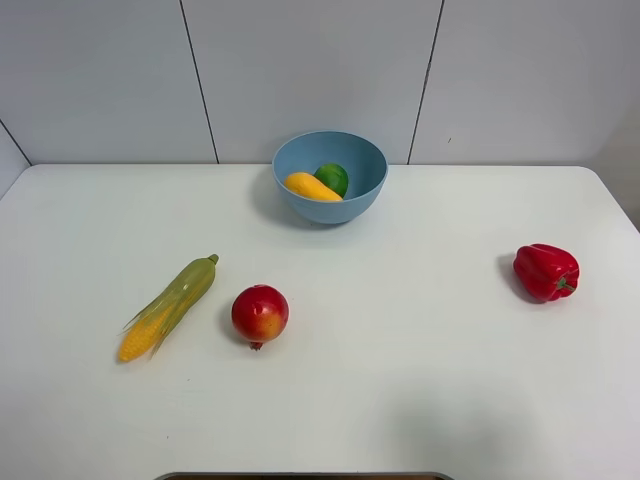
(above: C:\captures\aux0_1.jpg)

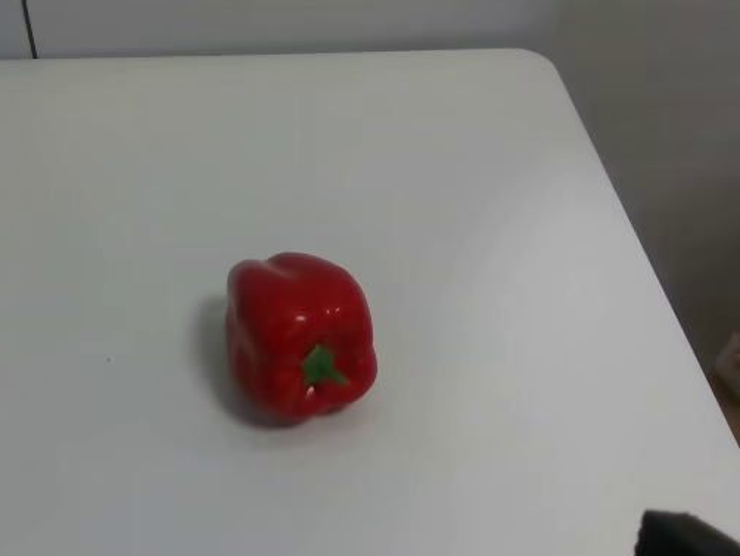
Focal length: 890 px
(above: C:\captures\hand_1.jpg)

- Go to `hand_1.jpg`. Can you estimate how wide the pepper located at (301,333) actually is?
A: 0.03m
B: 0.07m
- B: 0.07m
